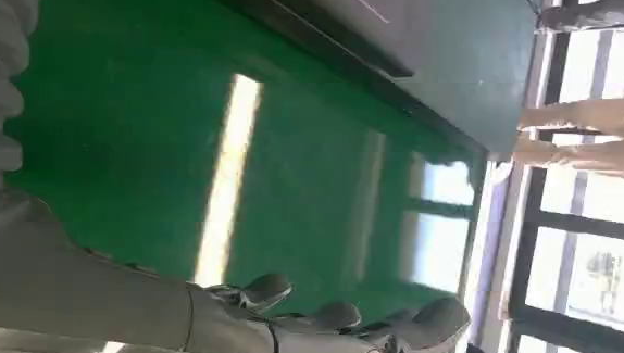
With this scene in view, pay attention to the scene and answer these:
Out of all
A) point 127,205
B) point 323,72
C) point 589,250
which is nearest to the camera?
point 127,205

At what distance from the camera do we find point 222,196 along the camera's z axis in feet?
1.259

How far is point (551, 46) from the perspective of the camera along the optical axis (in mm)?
2667

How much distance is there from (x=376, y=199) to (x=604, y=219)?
265.7 centimetres

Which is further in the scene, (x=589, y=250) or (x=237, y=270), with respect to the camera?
(x=589, y=250)

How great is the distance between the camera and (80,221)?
1.010 ft

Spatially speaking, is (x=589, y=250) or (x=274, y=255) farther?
(x=589, y=250)

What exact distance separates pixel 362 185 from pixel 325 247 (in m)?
0.081

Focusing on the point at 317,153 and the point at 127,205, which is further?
the point at 317,153

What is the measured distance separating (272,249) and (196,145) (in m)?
0.121

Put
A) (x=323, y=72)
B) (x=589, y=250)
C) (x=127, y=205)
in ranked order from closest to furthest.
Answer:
(x=127, y=205) < (x=323, y=72) < (x=589, y=250)

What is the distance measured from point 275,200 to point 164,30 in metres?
0.166

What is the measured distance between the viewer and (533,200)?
2.838 metres

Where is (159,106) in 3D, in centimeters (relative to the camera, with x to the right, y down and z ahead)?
(-10.6, -4.9, 33.9)

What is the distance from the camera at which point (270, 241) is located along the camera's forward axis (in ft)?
1.391

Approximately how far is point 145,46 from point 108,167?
0.283 feet

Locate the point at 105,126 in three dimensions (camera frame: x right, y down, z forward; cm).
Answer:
(-13.3, -3.2, 31.5)

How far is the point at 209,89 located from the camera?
0.367 m

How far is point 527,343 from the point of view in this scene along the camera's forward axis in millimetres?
2716

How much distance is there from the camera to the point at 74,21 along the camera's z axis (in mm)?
296

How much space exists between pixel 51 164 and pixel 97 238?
0.056 meters

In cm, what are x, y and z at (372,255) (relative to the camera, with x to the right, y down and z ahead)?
(7.0, 9.1, 53.5)

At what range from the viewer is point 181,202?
35.8 centimetres
